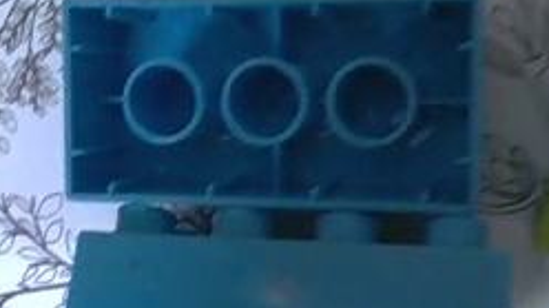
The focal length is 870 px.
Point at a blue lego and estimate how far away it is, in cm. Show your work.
Position in the image: (337, 100)
Endpoints: (69, 104), (479, 104)
Apparent size = 479 − 69 = 410 px
Actual size ≈ 6.3 cm
Depth = focal length × actual size / apparent size = 870 × 6.3 / 410 = 13.4 cm
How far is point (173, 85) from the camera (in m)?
0.139
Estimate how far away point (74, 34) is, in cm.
13.5
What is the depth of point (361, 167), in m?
0.134
